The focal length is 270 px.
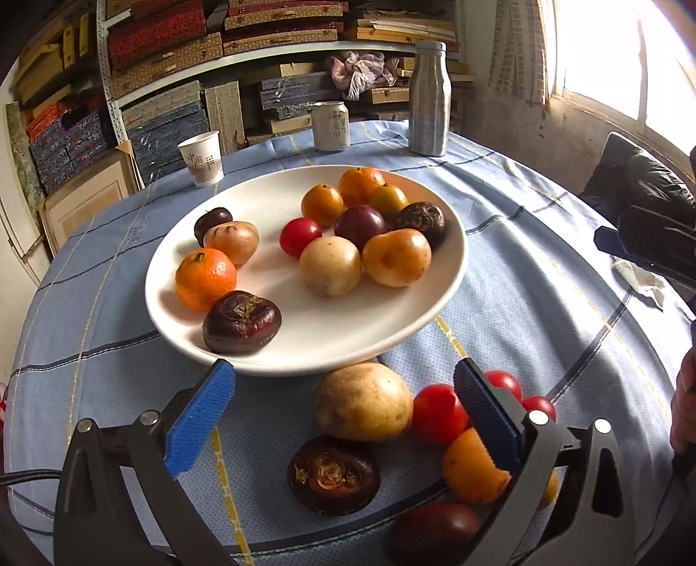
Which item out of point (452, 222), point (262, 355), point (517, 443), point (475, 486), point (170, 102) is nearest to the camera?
point (517, 443)

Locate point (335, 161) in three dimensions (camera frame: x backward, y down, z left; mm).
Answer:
(-399, -203, 15)

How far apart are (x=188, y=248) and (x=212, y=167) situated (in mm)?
230

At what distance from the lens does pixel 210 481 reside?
0.104 m

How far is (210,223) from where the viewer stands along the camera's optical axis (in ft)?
0.670

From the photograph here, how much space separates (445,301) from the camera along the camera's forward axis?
5.32 inches

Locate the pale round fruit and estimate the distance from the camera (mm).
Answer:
[363, 402], 99 mm

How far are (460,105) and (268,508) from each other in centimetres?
190.0

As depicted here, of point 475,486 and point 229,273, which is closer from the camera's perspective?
point 475,486

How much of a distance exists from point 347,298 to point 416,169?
27.4cm

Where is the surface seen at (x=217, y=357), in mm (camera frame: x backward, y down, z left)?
(-119, 35, 63)

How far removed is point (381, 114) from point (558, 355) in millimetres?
1376

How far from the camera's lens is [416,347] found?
0.160 metres

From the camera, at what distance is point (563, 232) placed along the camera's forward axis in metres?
0.237

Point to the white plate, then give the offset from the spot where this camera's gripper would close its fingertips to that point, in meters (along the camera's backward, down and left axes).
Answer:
[326,344], offset (-0.019, -0.002, 0.010)

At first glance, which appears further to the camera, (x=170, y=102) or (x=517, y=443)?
(x=170, y=102)

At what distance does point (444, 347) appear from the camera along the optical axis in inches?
6.29

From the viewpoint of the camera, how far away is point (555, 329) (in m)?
0.153

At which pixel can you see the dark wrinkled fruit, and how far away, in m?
(333,475), 0.095 m

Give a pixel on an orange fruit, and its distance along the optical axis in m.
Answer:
[472, 470], 0.084 m

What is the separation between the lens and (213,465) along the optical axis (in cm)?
11.1
